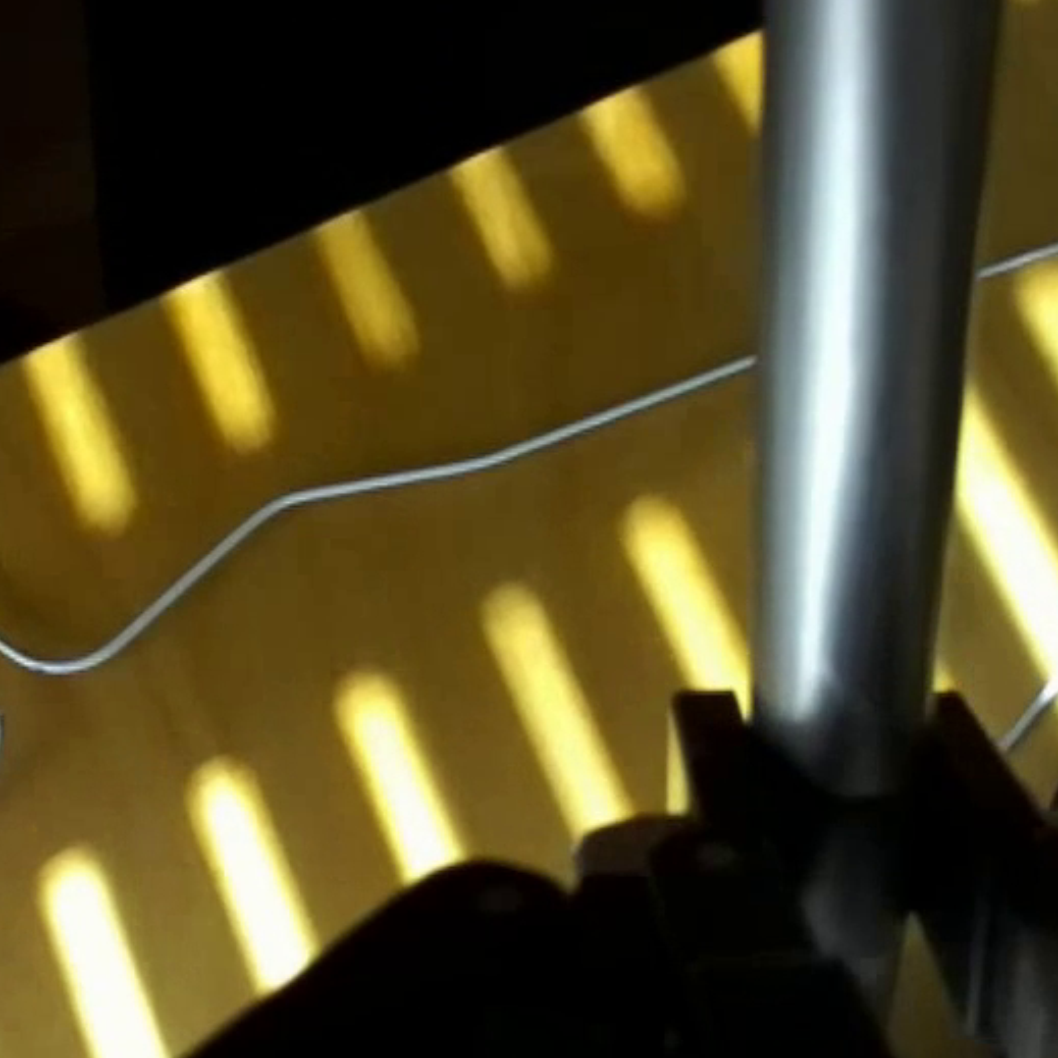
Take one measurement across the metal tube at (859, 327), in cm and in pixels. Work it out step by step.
Actual span ≈ 1.7 cm
Endpoints: (764, 325), (963, 331)
Apparent span = sqrt((963 - 764)^2 + (331 - 325)^2) = 199 px
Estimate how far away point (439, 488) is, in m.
0.264
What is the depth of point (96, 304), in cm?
106.4
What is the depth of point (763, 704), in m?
0.152
